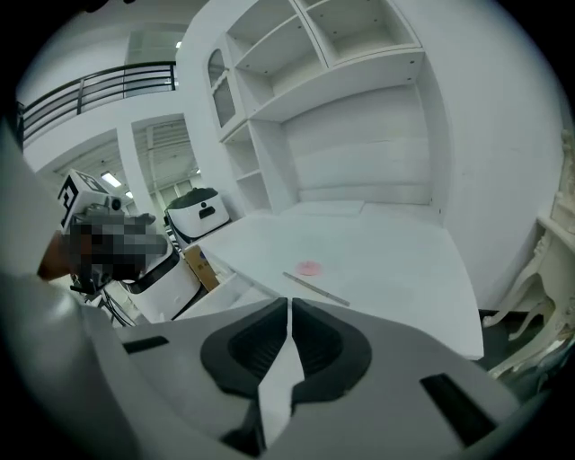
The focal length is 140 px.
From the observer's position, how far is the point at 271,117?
55.9 cm

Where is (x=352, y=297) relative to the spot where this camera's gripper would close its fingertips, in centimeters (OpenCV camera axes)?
(11.8, 6.3, 10.2)

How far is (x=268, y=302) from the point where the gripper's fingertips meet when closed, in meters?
0.012

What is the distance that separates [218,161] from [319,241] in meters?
1.431

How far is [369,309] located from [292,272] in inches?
6.95

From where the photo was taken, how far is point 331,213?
560mm

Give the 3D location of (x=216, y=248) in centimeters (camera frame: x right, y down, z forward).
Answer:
(-30.6, 7.5, 53.1)

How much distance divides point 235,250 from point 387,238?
1.612 ft

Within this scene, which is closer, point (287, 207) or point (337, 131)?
point (337, 131)

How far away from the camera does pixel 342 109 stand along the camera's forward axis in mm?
468

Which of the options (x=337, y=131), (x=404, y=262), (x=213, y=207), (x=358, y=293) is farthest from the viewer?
(x=213, y=207)

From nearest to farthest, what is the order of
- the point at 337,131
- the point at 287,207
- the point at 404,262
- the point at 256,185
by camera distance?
1. the point at 404,262
2. the point at 337,131
3. the point at 287,207
4. the point at 256,185

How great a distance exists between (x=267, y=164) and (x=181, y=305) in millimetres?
1272

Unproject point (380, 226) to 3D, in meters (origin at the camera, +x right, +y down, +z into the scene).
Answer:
(0.294, -0.012, 0.384)

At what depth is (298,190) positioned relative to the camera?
2.723ft

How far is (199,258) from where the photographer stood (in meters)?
0.900

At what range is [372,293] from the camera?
20.3 cm

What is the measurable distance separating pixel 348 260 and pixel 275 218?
45.1 centimetres

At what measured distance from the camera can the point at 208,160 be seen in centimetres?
139.2

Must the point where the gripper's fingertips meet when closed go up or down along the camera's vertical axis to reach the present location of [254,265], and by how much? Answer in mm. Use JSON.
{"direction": "down", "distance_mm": 43}

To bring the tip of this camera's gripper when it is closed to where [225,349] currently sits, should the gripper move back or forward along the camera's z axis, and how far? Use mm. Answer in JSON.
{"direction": "back", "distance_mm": 65}

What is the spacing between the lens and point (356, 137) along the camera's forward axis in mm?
502

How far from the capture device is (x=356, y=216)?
1.596 feet

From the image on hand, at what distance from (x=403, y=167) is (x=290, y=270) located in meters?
0.612

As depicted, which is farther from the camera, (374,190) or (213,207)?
(213,207)

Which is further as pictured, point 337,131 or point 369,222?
point 337,131

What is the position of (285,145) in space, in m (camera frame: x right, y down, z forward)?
(-0.019, -0.493, 0.712)
